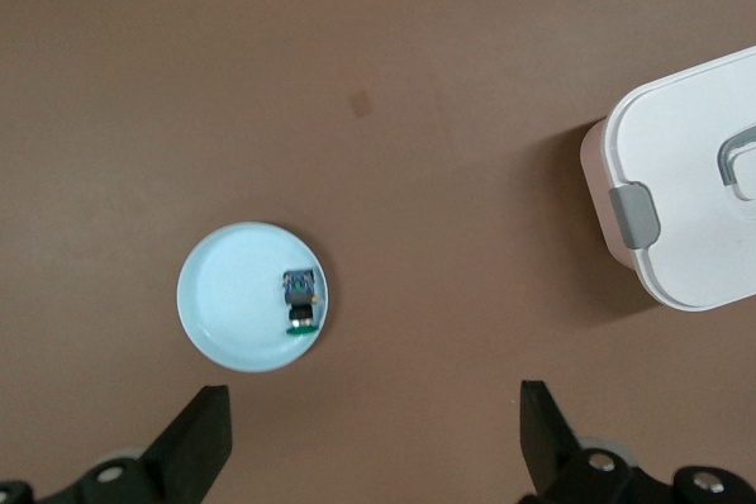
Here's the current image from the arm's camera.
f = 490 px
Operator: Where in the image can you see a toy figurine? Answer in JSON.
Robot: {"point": [300, 299]}
